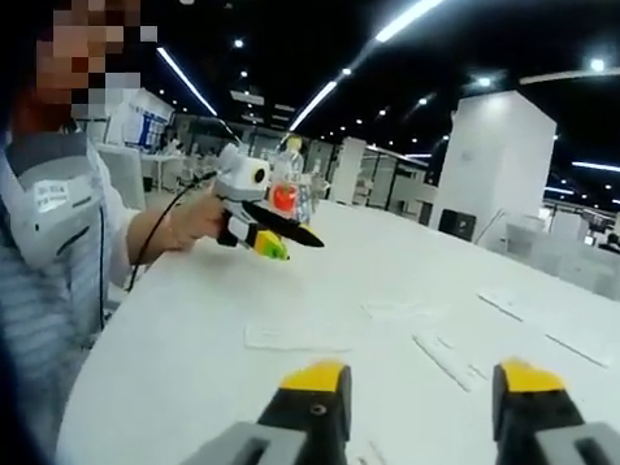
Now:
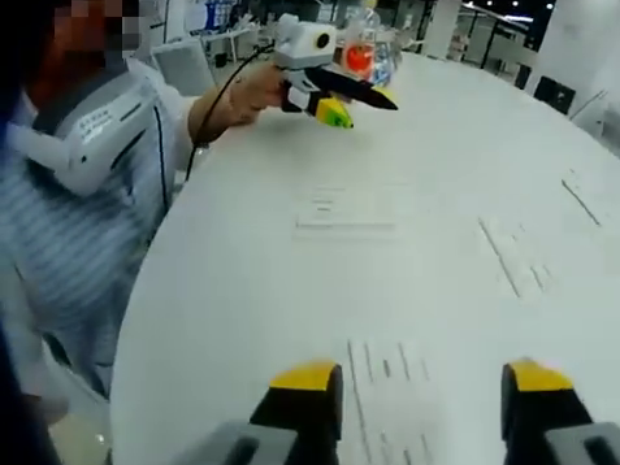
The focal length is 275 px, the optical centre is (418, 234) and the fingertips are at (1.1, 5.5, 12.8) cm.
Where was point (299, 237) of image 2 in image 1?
[246, 355]
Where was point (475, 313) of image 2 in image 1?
[430, 409]
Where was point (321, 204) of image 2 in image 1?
[266, 331]
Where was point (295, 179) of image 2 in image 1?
[237, 307]
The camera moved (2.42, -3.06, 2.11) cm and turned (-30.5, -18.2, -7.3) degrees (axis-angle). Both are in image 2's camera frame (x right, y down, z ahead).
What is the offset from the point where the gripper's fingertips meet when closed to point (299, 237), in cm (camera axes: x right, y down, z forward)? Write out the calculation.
Same point in image 1: (246, 355)
Lens distortion: too large to triangulate
Depth by eye ≈ 22.7 cm
Right of the camera ≈ -10.5 cm
Down from the camera ≈ 0.2 cm
Offset = (right, down, depth) - fingertips = (-10.5, 0.2, 22.7) - (1.1, 5.5, 12.8) = (-11.6, -5.3, 9.9) cm
Would the fingertips close on that exact spot? no
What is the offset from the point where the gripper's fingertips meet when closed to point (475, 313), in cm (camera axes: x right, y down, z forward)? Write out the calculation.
Same point in image 1: (430, 409)
Lens distortion: too large to triangulate
Depth by eye ≈ 21.3 cm
Right of the camera ≈ 4.6 cm
Down from the camera ≈ 6.4 cm
Offset = (right, down, depth) - fingertips = (4.6, 6.4, 21.3) - (1.1, 5.5, 12.8) = (3.5, 0.9, 8.5) cm
Would the fingertips close on that exact spot? no
